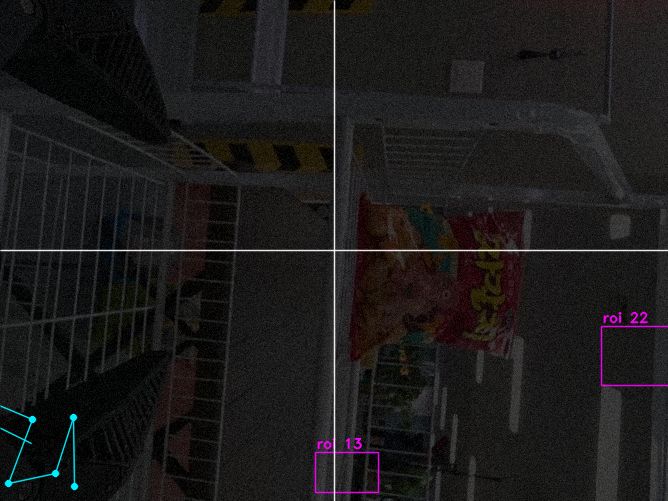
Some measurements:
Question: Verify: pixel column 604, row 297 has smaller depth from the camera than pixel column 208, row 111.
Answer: Nope

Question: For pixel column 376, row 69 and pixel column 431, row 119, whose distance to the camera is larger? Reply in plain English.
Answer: Of the pair pixel column 376, row 69 and pixel column 431, row 119, the one farther out is pixel column 376, row 69.

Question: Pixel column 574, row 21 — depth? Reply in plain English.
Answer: In camera coordinates, pixel column 574, row 21 has a depth of 1.48 metres.

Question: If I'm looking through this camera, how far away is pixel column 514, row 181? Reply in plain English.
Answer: The z-distance from the camera to pixel column 514, row 181 is 1.52 metres.

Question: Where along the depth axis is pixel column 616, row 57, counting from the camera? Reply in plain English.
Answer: Looking through the camera, pixel column 616, row 57 is about 1.44 metres away.

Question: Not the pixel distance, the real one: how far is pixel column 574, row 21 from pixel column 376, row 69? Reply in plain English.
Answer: Measured in 3D, the distance from pixel column 574, row 21 to pixel column 376, row 69 is 0.73 metres.

